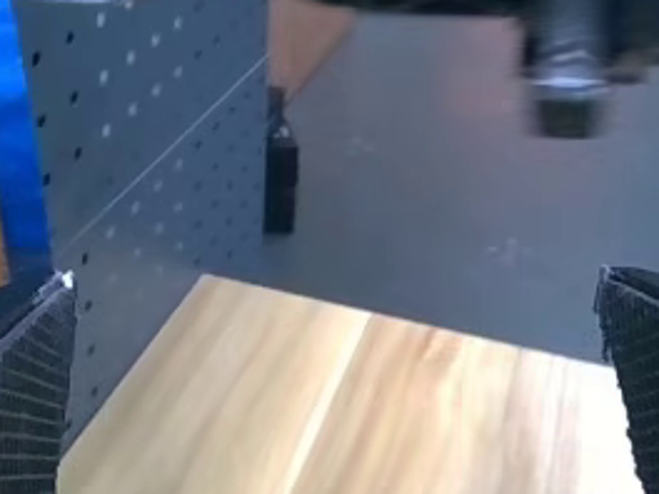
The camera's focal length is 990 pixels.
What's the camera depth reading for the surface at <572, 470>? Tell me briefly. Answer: Roughly 17.4 inches.
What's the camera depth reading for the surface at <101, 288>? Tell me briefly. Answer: Roughly 18.0 inches.
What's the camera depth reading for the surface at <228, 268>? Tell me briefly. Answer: Roughly 23.5 inches.
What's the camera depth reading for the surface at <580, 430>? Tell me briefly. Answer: Roughly 18.2 inches.
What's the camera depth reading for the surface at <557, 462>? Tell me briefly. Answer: Roughly 17.5 inches.
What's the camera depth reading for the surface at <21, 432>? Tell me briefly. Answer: Roughly 3.2 inches.
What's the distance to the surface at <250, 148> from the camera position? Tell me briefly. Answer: About 23.7 inches from the camera.
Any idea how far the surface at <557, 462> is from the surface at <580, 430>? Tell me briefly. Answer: I'd say 1.0 inches.
